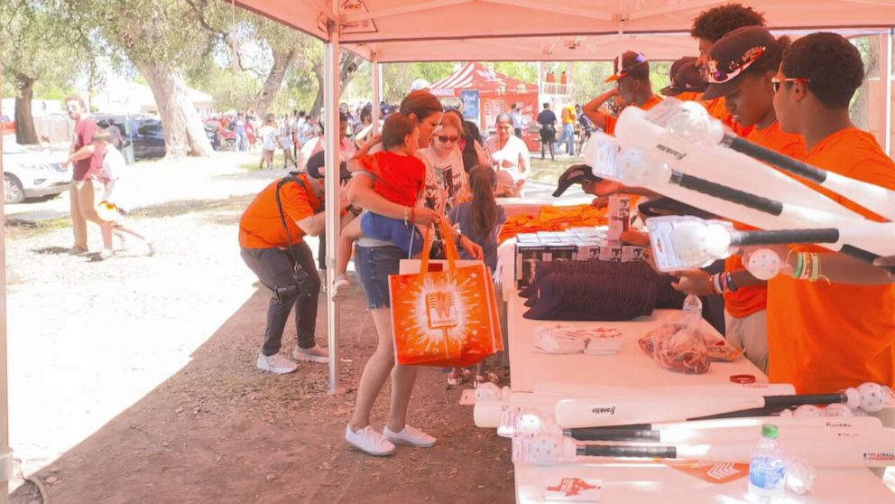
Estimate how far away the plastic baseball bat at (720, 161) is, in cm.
118.3
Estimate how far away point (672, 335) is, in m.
2.516
